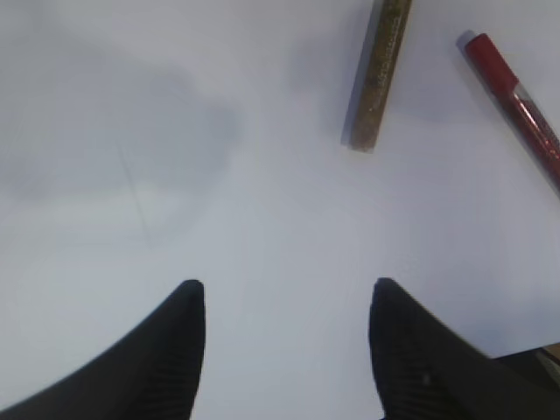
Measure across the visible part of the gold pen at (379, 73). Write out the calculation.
Physical span ≈ 1.3 cm
Opposite edges: (366, 70), (392, 77)
Span in pixels = √((392 − 366)² + (77 − 70)²) = 27 px
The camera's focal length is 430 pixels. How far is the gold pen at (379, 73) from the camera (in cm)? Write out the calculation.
Depth = focal length × physical span / span in pixels = 430 × 1.3 / 27 = 20.7 cm
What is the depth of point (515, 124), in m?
0.241
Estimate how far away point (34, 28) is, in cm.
20.9
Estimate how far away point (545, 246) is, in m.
0.262
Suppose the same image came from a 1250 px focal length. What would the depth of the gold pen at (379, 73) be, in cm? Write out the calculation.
Depth = focal length × physical span / span in pixels = 1250 × 1.3 / 27 = 60.2 cm
